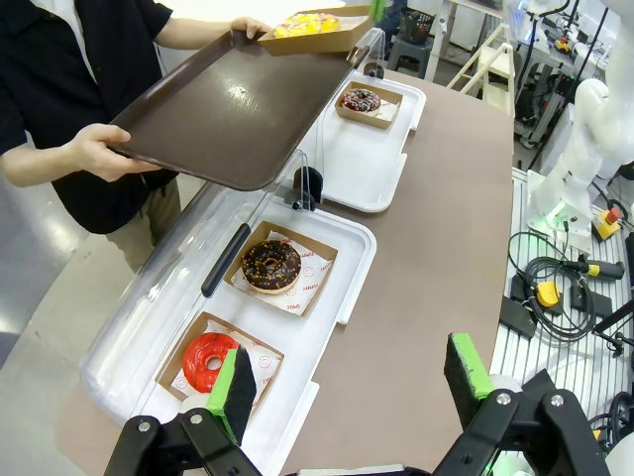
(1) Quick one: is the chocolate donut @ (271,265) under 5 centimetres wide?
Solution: no
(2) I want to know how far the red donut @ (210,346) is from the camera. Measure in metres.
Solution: approx. 0.483 metres
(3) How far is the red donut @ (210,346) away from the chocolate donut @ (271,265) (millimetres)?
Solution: approx. 161 millimetres
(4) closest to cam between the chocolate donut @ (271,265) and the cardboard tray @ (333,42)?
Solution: the cardboard tray
